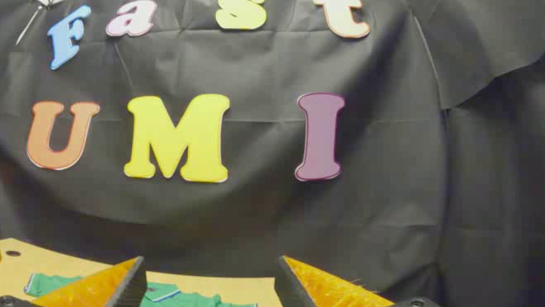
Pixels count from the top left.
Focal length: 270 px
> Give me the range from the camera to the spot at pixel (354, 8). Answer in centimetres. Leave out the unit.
91.4
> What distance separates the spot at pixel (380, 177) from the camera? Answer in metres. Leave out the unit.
0.800
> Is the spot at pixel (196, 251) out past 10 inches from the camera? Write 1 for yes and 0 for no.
1
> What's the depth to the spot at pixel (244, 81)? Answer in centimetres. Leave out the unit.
83.9
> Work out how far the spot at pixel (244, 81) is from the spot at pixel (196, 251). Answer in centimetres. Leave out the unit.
65.5
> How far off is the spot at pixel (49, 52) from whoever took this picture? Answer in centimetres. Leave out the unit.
79.2
